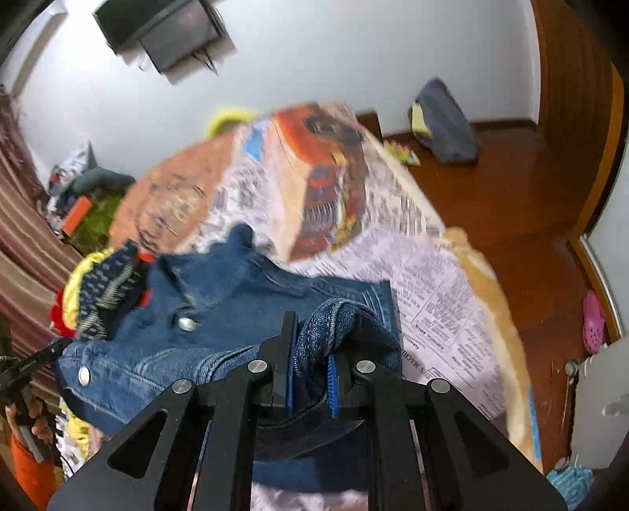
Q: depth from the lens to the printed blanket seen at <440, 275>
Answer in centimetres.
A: approximately 23.4 centimetres
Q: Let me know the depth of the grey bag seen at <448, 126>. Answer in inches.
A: approximately 37.0 inches
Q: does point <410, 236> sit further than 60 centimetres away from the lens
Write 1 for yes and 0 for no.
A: 0
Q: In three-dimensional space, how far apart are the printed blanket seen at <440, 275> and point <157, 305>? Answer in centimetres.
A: approximately 36.3 centimetres
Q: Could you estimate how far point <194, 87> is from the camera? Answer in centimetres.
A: approximately 96.8 centimetres
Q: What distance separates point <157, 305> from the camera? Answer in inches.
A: approximately 11.4 inches
